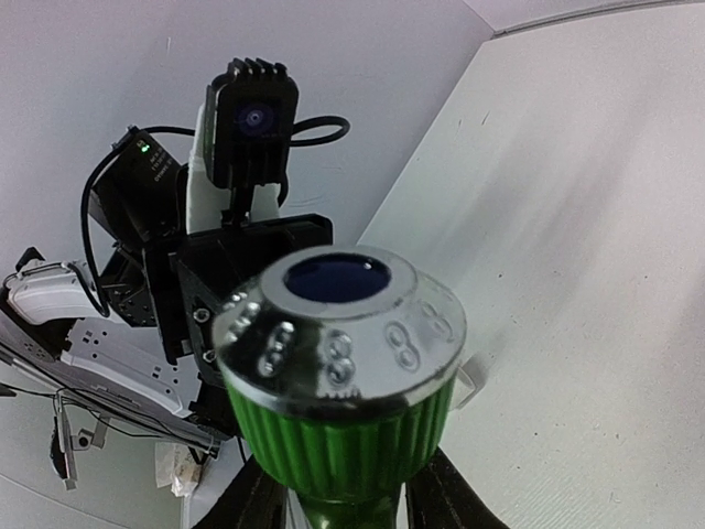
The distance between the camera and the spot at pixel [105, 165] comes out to 19.1 cm.
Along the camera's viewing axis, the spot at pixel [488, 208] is 39.9 cm out.
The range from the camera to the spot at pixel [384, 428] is 4.9 cm.
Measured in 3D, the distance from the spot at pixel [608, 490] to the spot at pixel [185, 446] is 88.8 cm.
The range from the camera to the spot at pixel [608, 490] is 16.5 cm.
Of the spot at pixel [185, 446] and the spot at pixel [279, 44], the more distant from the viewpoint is the spot at pixel [185, 446].
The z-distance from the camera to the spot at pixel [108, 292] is 26.8 cm.
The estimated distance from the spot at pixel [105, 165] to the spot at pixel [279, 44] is 46.1 cm.
